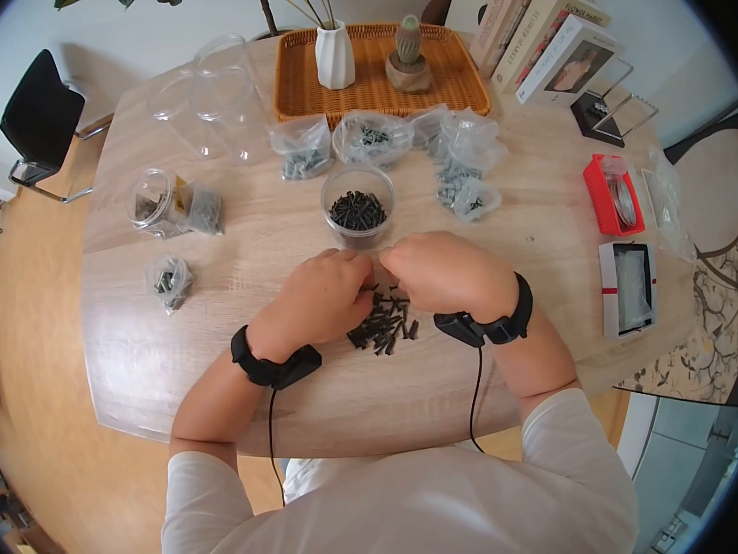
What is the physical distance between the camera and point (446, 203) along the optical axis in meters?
0.389

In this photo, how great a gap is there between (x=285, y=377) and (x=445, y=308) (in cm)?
19.8

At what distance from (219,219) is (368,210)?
22.2 cm

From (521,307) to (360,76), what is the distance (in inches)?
17.24

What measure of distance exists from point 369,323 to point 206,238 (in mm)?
273

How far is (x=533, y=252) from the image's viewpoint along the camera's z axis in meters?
0.390

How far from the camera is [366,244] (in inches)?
14.65

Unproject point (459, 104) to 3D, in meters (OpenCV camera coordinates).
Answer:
(0.164, -0.297, 0.409)

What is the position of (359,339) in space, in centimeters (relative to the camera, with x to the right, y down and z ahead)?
(-1.3, 8.3, 37.0)

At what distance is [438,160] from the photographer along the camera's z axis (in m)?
0.394

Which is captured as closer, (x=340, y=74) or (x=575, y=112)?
(x=340, y=74)

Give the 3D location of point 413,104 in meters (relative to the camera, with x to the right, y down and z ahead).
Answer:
(0.079, -0.285, 0.403)

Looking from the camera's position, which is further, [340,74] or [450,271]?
[340,74]

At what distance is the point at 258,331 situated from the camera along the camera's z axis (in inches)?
10.41

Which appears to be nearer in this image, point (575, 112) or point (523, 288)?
point (523, 288)

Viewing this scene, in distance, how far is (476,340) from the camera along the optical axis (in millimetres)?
302

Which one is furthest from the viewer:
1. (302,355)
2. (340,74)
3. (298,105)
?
(298,105)

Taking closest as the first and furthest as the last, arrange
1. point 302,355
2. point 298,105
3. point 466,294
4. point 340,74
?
point 466,294 → point 302,355 → point 340,74 → point 298,105

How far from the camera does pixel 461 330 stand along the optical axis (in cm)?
28.5

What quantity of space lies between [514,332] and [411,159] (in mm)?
288

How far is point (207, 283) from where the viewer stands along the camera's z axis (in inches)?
14.50

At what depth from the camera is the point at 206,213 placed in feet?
1.168

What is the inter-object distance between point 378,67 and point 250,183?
307 millimetres
